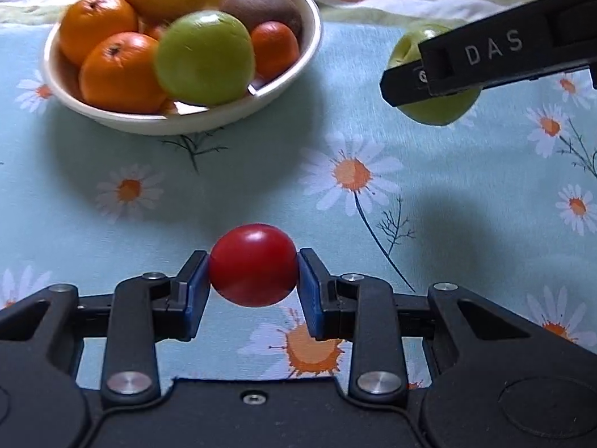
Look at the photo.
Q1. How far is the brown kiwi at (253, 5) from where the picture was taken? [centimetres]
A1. 28.3

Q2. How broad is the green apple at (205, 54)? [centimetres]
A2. 5.2

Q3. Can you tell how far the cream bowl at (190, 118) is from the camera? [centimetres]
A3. 22.4

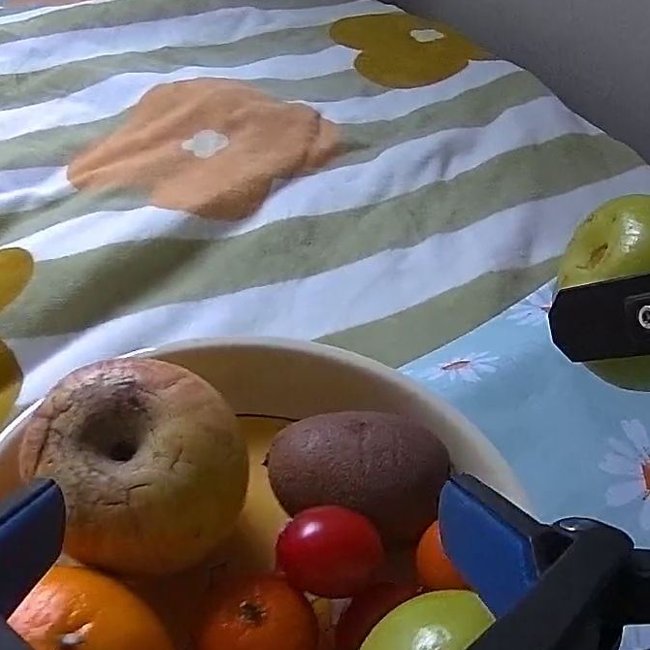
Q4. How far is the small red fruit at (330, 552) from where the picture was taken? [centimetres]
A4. 21.1

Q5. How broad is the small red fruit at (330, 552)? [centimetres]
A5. 3.2

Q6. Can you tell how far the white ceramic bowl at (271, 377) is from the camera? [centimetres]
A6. 27.7

